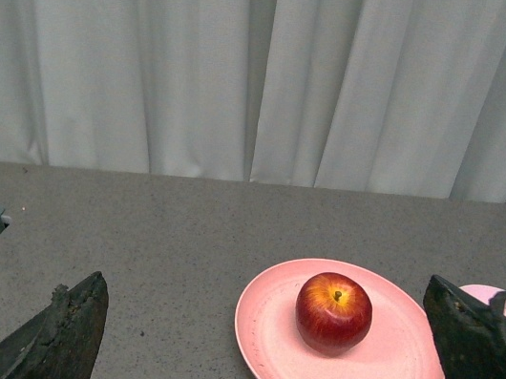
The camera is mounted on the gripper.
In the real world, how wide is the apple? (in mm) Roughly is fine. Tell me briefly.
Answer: A grasp on the apple requires a jaw opening of about 80mm.
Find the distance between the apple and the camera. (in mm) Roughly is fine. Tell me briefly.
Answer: The estimated depth of the apple from the camera is 385mm.
